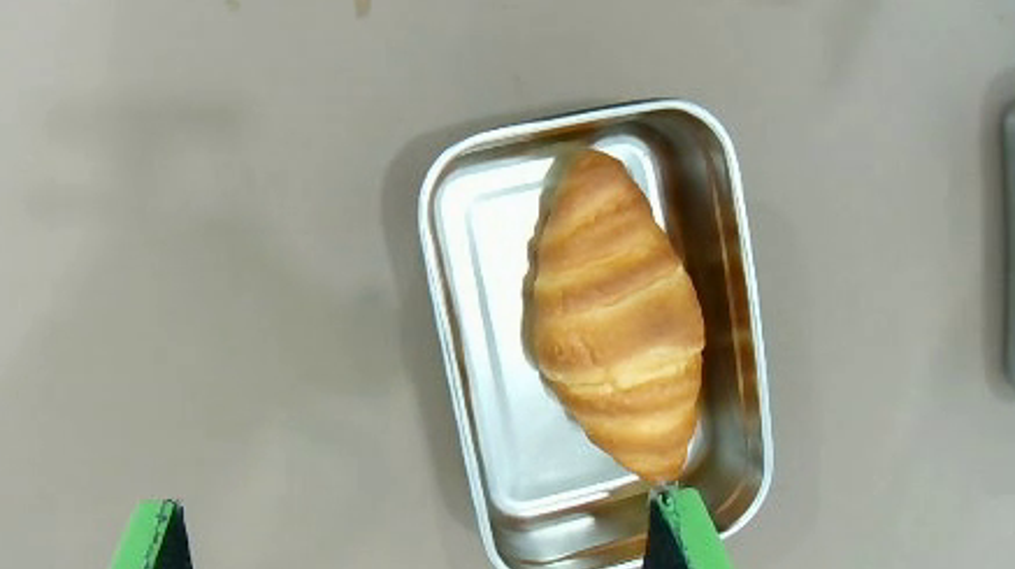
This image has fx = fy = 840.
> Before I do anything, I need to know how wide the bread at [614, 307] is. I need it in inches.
2.7
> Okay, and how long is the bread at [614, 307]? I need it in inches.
4.9
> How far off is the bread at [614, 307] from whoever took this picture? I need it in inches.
12.6
